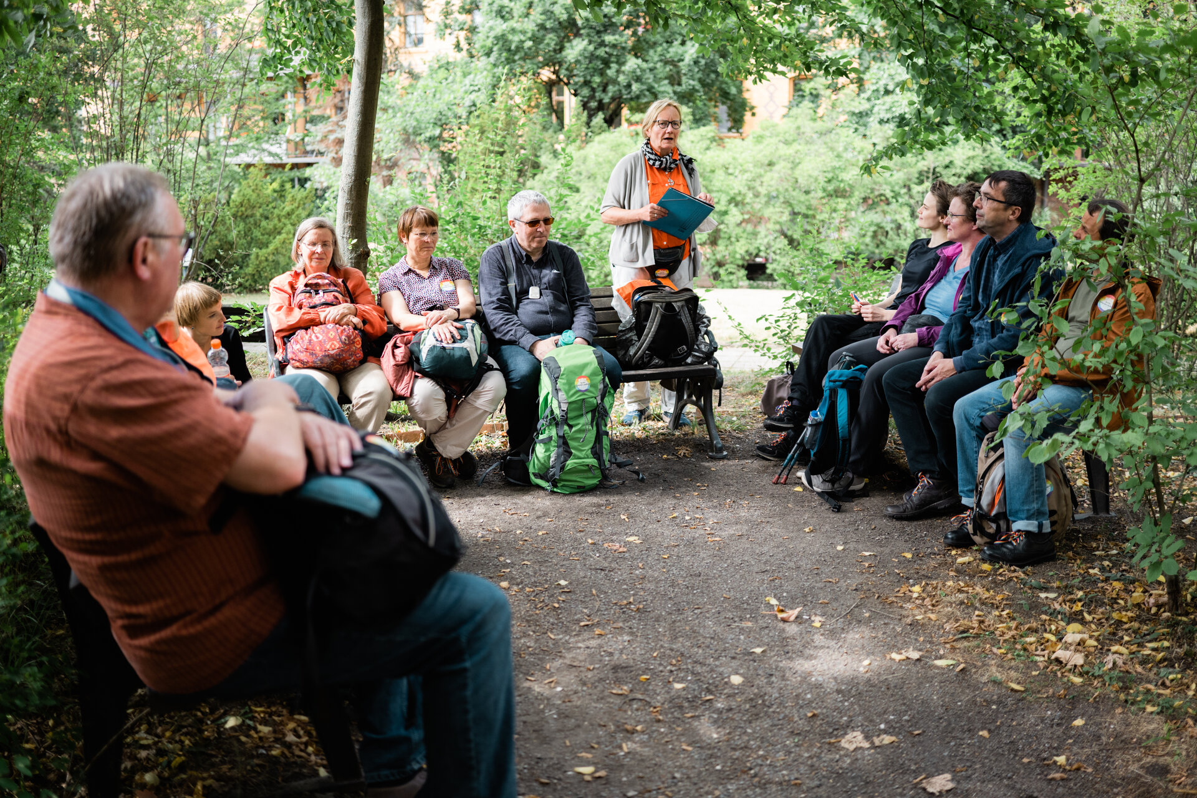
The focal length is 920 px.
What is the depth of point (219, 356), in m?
4.617
